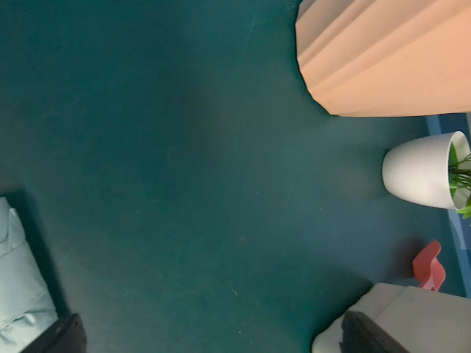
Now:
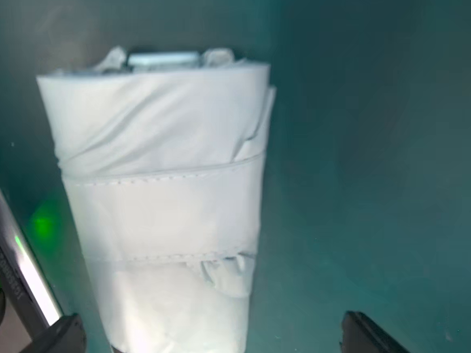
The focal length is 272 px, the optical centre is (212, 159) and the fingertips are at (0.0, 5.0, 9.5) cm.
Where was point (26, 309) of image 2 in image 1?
out of view
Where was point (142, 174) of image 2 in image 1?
out of view
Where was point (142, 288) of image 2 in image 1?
out of view
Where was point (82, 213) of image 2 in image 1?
out of view
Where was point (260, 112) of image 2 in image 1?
[6, 224]
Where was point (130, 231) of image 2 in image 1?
out of view
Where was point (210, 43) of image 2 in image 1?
out of view
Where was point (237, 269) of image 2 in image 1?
[28, 323]
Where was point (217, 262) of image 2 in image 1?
[9, 326]
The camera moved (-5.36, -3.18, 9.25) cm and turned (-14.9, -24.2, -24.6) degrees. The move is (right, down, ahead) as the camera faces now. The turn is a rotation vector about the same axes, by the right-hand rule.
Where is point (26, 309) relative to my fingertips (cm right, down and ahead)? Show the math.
Same point in image 1: out of view, so can't triangulate
Depth ≈ 13.2 cm
Right of the camera ≈ -9.0 cm
Down from the camera ≈ 6.8 cm
Offset = (right, down, depth) − fingertips = (-9.0, 6.8, 13.2) − (0.0, 5.0, 9.5) = (-9.0, 1.8, 3.7) cm
Is that point where the fingertips would close? no
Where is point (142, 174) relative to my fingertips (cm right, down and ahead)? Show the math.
Same point in image 1: out of view, so can't triangulate
Depth ≈ 8.1 cm
Right of the camera = (x − centre x) × depth ÷ focal length = (142 − 212) × 8.1 ÷ 272 = -2.1 cm
Down from the camera = (y − centre y) × depth ÷ focal length = (174 − 159) × 8.1 ÷ 272 = 0.4 cm
Offset = (right, down, depth) − fingertips = (-2.1, 0.4, 8.1) − (0.0, 5.0, 9.5) = (-2.1, -4.6, -1.4) cm
Is that point where the fingertips would close? no
